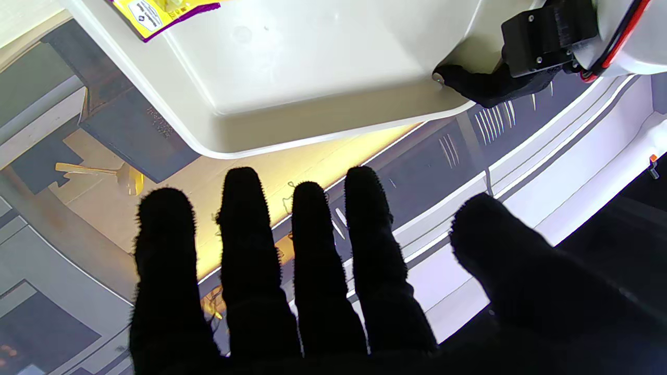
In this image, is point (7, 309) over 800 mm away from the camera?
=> no
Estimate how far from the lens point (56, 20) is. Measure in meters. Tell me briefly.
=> Seen from the camera, point (56, 20) lies at a depth of 0.389 m.
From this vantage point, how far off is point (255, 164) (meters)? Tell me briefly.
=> From the viewpoint of this photo, point (255, 164) is 0.554 m away.
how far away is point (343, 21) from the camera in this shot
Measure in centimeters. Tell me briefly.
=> Measured from the camera, point (343, 21) is 27.7 cm away.
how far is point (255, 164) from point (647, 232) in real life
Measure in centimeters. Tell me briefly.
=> A straight line from point (647, 232) to point (255, 164) would be 285.2 cm long.
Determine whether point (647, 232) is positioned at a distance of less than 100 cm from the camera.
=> no
